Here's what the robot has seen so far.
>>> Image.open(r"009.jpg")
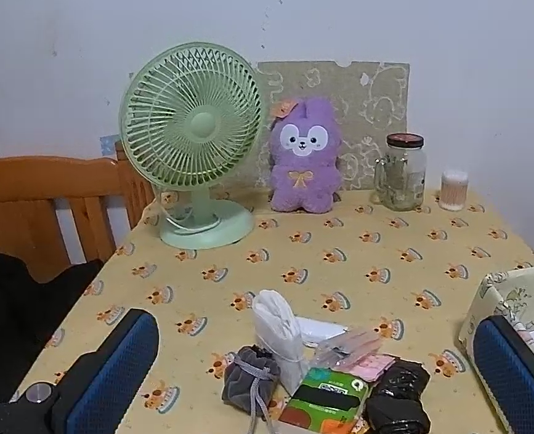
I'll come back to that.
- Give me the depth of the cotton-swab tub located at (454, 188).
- Around 67.8 cm.
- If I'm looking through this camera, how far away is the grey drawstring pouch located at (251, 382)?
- Around 31.7 cm.
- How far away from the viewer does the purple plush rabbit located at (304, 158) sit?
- Around 69.9 cm.
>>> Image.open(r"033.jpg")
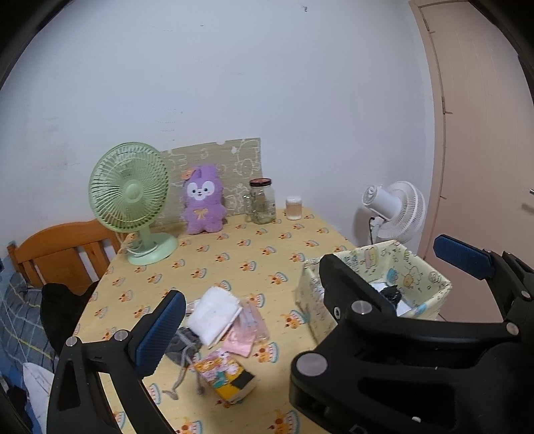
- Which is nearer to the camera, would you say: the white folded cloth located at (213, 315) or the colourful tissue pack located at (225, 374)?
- The colourful tissue pack.
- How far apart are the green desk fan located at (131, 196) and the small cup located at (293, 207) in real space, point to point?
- Around 49.6 cm.
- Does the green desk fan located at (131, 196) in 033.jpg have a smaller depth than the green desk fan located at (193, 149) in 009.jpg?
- Yes.
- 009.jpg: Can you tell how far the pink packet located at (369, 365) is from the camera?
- Around 32.0 cm.
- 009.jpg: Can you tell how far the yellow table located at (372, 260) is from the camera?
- Around 55.4 cm.
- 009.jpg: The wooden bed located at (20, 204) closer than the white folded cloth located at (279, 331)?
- No.
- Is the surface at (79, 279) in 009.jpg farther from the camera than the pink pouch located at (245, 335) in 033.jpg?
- Yes.
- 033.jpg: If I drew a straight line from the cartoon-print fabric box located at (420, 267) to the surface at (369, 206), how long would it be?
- Around 52.6 cm.
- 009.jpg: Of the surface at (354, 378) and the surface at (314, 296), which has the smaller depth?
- The surface at (354, 378).
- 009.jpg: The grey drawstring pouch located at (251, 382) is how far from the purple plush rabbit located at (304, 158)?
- Around 46.8 cm.
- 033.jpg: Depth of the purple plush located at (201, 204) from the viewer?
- Around 61.6 cm.
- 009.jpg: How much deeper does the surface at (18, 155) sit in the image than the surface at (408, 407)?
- Around 58.4 cm.
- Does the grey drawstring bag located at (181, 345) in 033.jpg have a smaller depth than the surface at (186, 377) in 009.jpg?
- Yes.
